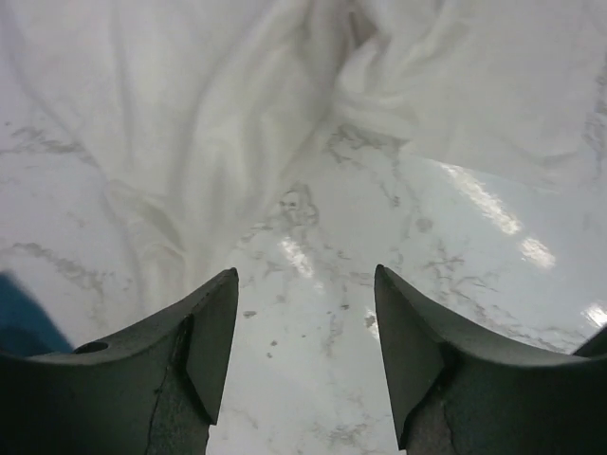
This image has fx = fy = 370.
Q1. So how far away from us is the shirt located at 237,123 in this picture? [inches] Return JSON.
A1. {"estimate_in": 11.8}

Q2. Depth estimate for the spot at pixel 528,170, please. [inches] Return JSON.
A2. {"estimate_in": 11.5}

Q3. What distance separates the spot at pixel 537,86 from the spot at pixel 248,298? [inches] Return JSON.
A3. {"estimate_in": 11.3}

